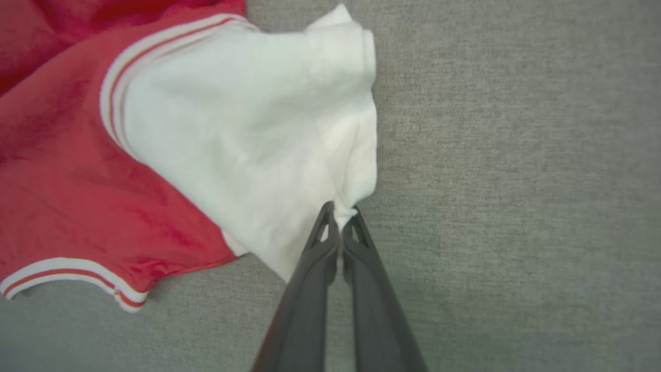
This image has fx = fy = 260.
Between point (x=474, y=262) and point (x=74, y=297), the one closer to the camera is point (x=474, y=262).
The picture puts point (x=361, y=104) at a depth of 10.2 cm.
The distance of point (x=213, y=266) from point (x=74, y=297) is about 11.0 cm.
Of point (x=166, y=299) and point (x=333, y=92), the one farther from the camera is point (x=166, y=299).
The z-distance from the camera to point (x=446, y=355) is 10.7 cm.
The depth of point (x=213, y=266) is 12.8 cm.
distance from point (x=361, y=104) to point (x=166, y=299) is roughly 14.4 cm
